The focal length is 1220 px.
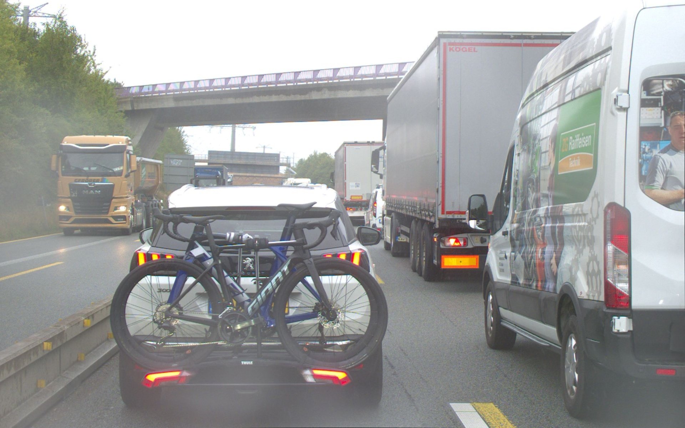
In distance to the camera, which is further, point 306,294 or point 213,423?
point 306,294

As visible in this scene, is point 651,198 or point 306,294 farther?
point 306,294

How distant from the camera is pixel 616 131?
733 cm

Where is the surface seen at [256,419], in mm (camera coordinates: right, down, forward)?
(-483, 1209, 7074)

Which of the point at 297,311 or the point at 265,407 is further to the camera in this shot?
the point at 297,311

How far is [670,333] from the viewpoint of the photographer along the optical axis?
23.1 ft

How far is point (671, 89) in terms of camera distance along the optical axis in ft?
23.5

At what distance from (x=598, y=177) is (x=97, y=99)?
232 ft

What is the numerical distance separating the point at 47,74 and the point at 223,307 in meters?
63.5

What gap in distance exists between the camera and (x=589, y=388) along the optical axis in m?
7.93

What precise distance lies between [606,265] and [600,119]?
2.97 feet

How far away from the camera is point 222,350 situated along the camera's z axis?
7.12 meters

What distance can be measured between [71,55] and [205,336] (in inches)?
2492

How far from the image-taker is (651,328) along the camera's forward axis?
709 cm

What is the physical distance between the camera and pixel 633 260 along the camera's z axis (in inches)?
281

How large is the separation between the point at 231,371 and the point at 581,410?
2.38m

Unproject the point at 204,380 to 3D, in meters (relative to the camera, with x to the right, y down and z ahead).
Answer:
(-0.79, 0.98, 7.10)

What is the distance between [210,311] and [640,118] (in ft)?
9.31

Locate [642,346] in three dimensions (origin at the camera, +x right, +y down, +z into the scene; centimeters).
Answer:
(175, 79, 708)

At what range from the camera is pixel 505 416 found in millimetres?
8500

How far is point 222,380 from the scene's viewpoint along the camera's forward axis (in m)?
7.11
